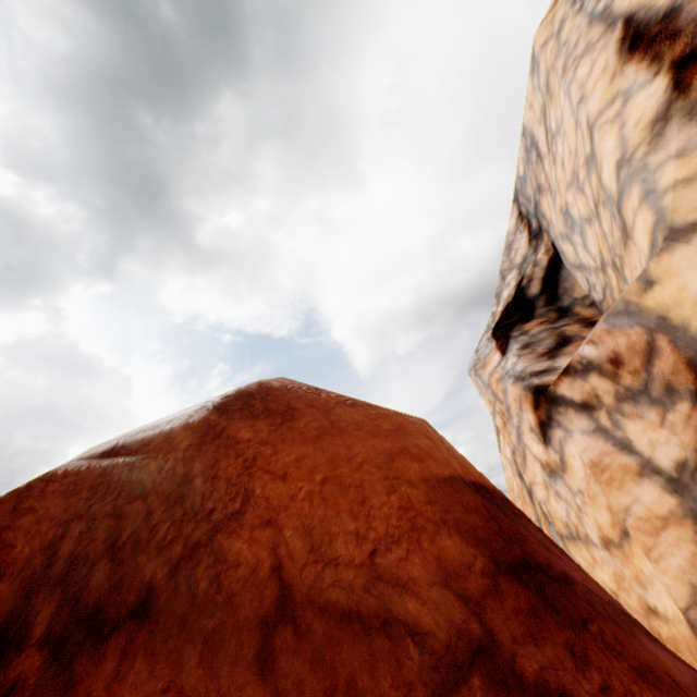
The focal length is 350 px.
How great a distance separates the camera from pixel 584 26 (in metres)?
6.83

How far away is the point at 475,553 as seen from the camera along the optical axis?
1522 mm

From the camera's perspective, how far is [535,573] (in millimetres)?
1473

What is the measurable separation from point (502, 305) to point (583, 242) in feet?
15.4

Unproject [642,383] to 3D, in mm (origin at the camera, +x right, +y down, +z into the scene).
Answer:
(4398, 530, 5223)

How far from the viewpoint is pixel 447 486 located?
1865 millimetres

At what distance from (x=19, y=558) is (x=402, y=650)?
2430mm

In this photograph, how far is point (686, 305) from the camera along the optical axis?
14.3ft

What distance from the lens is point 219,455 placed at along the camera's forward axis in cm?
212

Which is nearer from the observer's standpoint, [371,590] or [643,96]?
[371,590]

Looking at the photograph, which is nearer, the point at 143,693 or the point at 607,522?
the point at 143,693

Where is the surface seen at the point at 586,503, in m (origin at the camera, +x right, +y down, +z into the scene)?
(4.64, 3.02, 6.79)

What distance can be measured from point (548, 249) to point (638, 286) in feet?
24.2

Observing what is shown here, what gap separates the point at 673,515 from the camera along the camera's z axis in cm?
498

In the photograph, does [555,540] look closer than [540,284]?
Yes

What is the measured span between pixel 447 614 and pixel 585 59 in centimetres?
941

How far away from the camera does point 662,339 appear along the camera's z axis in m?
4.77

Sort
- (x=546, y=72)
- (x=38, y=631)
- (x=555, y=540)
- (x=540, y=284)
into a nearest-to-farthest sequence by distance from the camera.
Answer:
(x=38, y=631) → (x=546, y=72) → (x=555, y=540) → (x=540, y=284)

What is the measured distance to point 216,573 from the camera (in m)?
1.68

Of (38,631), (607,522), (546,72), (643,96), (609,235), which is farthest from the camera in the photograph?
(546,72)

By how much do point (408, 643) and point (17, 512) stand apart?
270 centimetres

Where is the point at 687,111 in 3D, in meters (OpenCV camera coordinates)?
(4.25, -2.97, 4.36)

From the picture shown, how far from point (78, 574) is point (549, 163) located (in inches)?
484
